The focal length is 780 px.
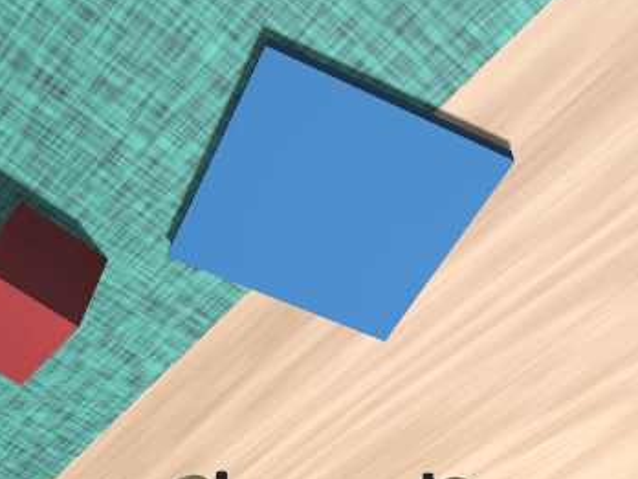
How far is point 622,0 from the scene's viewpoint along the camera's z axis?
0.605 ft

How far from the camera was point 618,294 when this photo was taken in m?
0.24

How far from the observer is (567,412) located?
267 mm

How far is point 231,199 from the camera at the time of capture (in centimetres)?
21.4

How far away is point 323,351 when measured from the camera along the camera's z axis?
254 mm

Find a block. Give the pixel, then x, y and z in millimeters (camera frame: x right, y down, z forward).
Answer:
[21, 294], at (-78, 14, 205)

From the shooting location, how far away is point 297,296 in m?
0.23

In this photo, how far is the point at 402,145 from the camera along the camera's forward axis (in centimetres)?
20.3

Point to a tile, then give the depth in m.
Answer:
(334, 193), 0.212 m
